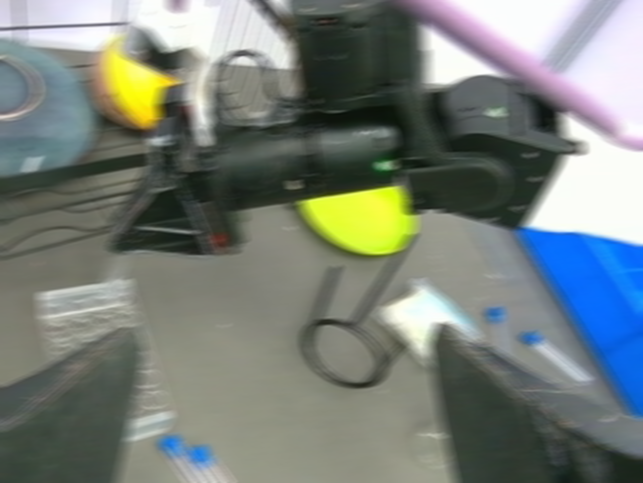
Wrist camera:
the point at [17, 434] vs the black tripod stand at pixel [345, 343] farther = black tripod stand at pixel [345, 343]
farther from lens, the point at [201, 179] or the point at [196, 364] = point at [196, 364]
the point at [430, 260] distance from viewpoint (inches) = 27.7
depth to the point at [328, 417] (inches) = 20.3
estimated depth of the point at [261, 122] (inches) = 13.3
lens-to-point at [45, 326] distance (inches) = 18.2
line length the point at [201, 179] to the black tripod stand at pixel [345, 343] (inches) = 12.1
